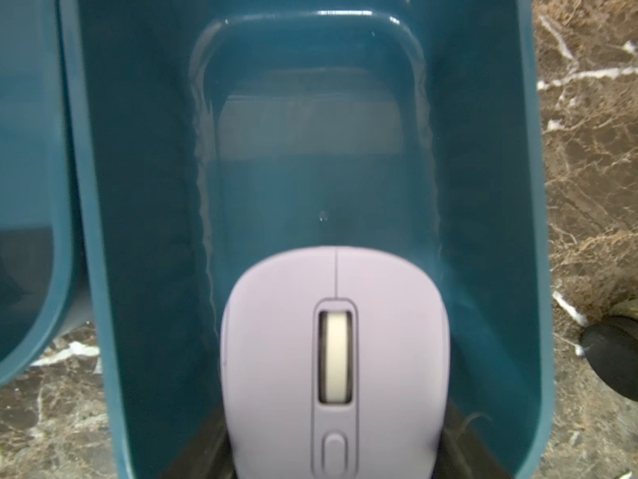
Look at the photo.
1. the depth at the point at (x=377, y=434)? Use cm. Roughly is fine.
6 centimeters
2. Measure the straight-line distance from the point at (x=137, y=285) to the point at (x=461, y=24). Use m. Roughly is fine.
0.18 meters
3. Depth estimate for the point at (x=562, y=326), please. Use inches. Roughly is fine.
7 inches
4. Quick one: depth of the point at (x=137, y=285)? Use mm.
109 millimeters
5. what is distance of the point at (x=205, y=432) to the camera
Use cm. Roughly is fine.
6 centimeters
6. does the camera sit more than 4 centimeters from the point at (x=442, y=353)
yes
